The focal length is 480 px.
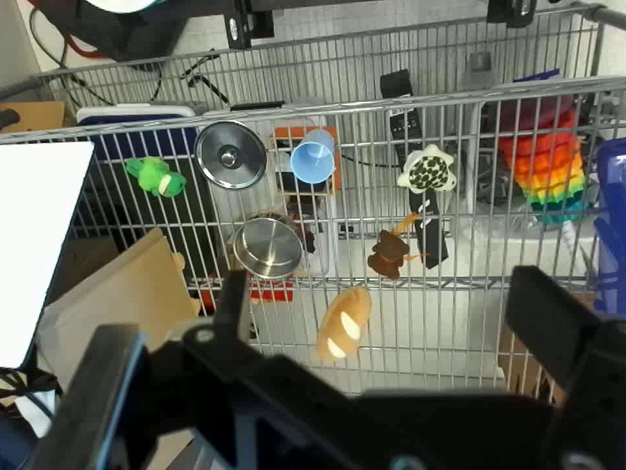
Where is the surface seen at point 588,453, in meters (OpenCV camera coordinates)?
(0.041, 0.032, 0.072)

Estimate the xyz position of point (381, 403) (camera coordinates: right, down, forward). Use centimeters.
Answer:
(1.2, 3.0, 8.6)

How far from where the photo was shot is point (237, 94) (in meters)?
1.23

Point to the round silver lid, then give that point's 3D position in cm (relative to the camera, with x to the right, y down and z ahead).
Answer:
(231, 155), at (-10.1, -9.9, 59.1)

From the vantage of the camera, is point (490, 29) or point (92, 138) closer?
point (92, 138)

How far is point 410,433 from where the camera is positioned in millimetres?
78

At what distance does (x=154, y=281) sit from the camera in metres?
0.70

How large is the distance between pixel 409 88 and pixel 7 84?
1.05 m

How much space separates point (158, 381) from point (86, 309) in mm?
542

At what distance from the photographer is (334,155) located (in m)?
0.53

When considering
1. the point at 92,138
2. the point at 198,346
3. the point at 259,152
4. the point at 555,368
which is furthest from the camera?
the point at 92,138

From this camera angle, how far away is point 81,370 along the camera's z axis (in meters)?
0.09

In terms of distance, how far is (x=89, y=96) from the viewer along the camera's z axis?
1345 millimetres

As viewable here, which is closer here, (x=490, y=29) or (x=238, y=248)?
(x=238, y=248)

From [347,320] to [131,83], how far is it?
100.0 cm

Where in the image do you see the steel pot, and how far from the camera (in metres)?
[268, 249], 0.643 metres

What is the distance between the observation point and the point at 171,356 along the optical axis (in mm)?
110

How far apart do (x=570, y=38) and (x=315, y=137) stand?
2.596ft

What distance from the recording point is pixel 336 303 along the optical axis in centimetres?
65.5
